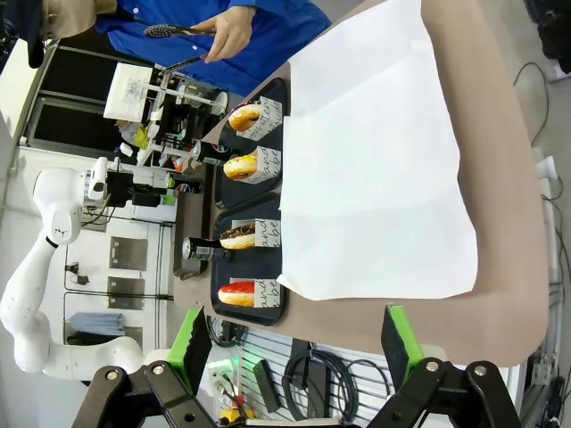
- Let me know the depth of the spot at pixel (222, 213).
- 79.6 cm
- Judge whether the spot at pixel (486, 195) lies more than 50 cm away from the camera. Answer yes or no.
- no
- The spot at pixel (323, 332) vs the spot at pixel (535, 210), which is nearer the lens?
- the spot at pixel (535, 210)
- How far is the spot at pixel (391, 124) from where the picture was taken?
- 39.9 cm
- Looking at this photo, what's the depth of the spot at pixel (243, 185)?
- 73.4 cm
